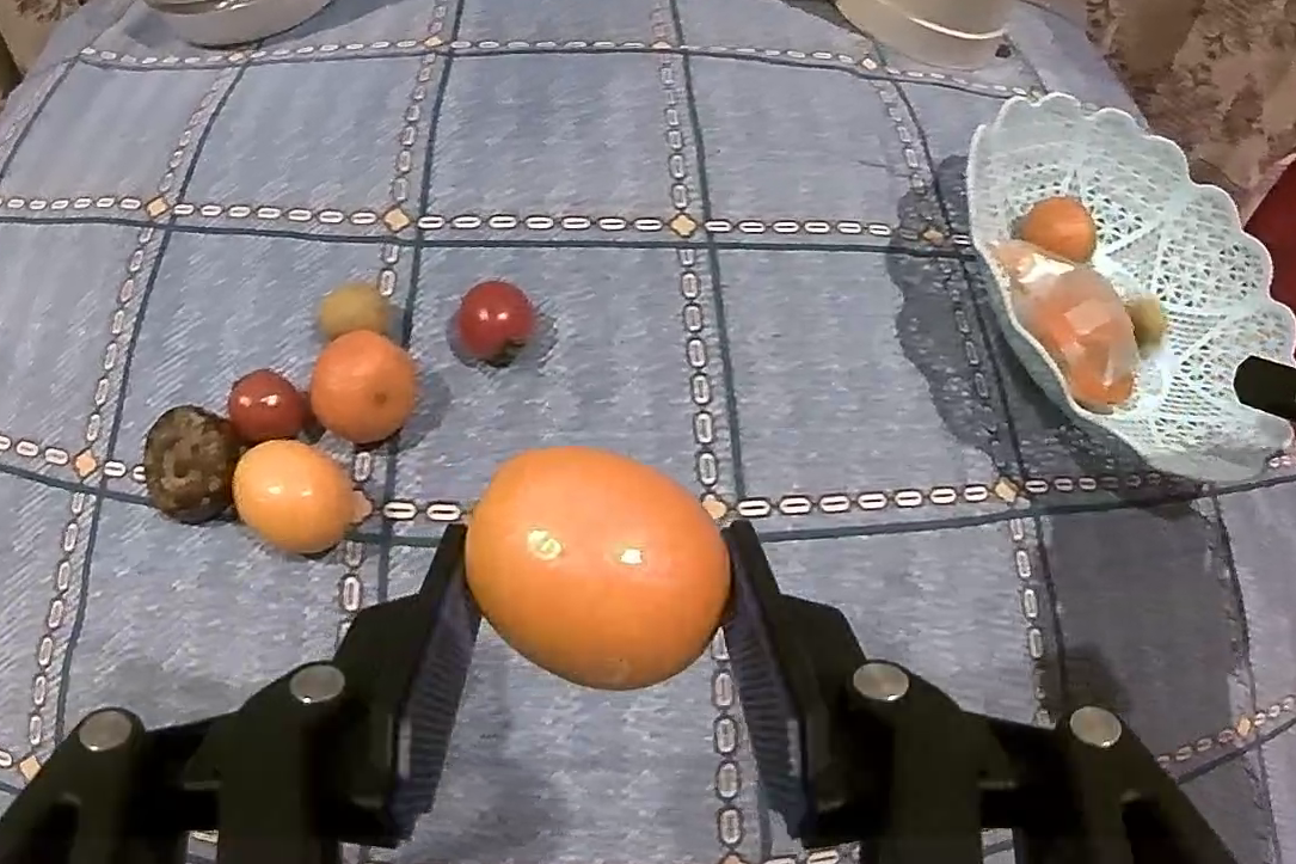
Question: To get to the yellow-green fruit at <356, 307>, which way along the depth axis does the glossy oval orange at <595, 567> move, closer to the camera or farther from it?
1) closer
2) farther
Answer: 2

Question: For a robot that picked up the glossy oval orange at <595, 567>, which way would it carry it to reach the yellow-green fruit at <356, 307>, left or right in the frame?
1) right
2) left
Answer: 2

Question: Is the glossy oval orange at <595, 567> narrow enough to fit in the gripper, which opens to 2.5 cm?
1) Yes
2) No
Answer: 2

Question: With the glossy oval orange at <595, 567> as the destination, does the red fruit at <496, 318> travel closer to the camera or farther from the camera?
1) closer
2) farther
Answer: 1

